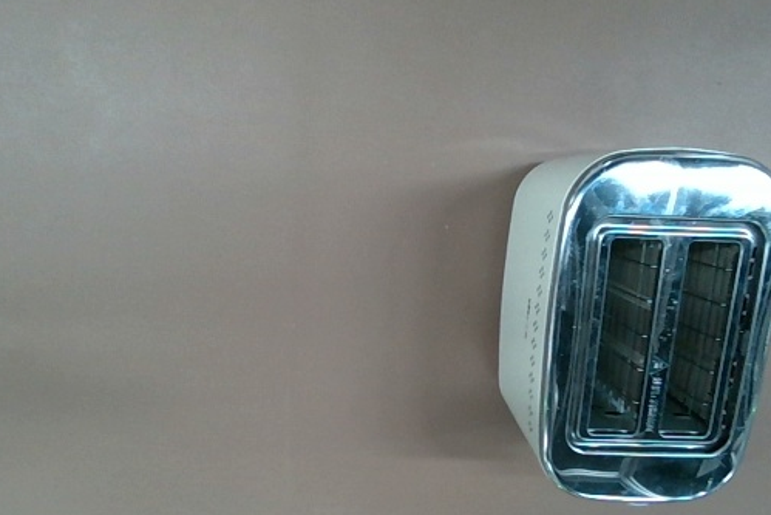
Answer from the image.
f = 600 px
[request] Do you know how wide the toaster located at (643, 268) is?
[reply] Around 209 mm.
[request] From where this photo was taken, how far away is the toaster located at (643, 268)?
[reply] Around 407 mm.
